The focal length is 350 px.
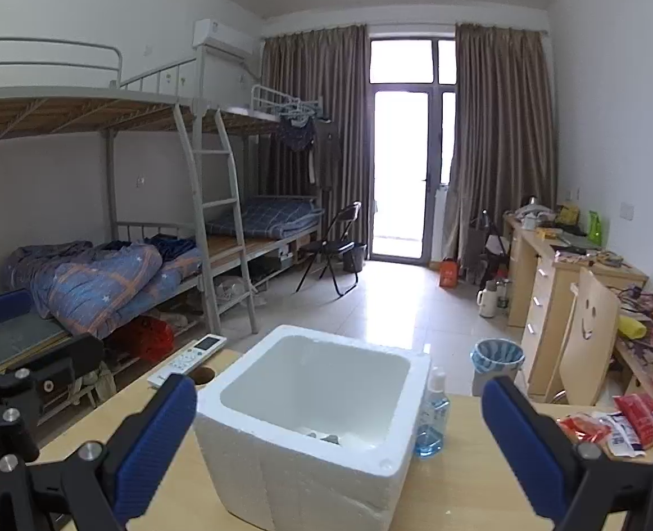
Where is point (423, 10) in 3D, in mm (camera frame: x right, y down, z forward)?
(1041, -2843, 2950)

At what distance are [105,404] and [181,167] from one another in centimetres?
294.5

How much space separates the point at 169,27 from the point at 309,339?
11.016 ft

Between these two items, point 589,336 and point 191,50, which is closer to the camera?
point 589,336

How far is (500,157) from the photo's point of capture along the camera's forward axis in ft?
9.935

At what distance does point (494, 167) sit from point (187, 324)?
3.115 metres

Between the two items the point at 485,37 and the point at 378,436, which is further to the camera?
the point at 485,37

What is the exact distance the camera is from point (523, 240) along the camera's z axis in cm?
215.3

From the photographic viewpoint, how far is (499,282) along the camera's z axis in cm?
249.9

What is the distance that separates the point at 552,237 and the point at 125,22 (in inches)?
142.32

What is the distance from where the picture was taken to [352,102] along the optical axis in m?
3.482

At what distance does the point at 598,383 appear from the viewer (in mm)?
658

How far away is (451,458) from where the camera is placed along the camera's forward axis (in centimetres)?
37.6

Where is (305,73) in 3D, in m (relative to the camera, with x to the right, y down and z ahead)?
(-0.258, -2.221, 3.558)

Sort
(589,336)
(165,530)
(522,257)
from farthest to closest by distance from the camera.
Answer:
(522,257)
(589,336)
(165,530)

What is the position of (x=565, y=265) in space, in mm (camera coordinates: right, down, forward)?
(1090, -9, 1306)

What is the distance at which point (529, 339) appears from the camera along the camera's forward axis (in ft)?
5.392

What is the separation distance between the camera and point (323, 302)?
2793 mm

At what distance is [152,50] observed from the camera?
2.293 meters

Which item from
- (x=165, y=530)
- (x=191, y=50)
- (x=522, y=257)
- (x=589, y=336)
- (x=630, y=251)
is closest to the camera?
(x=165, y=530)

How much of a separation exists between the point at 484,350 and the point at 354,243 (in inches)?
71.61

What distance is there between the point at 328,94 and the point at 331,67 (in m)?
0.344

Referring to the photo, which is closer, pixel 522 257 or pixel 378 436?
pixel 378 436
